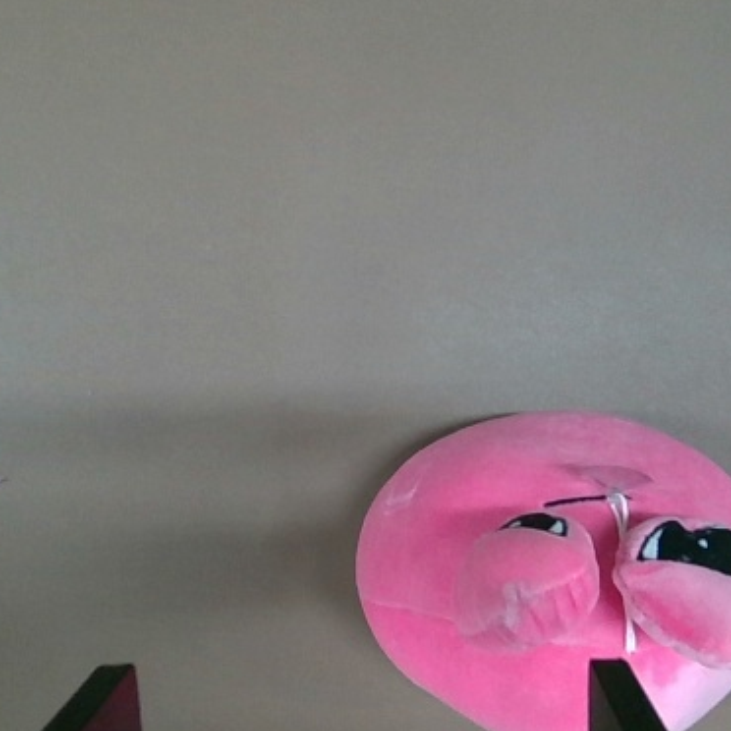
From where the picture was taken, the toy at (568, 584) is about 0.229 m away.
Seen from the wrist camera, the toy at (568, 584) is offset from the fingertips by 0.058 m right.
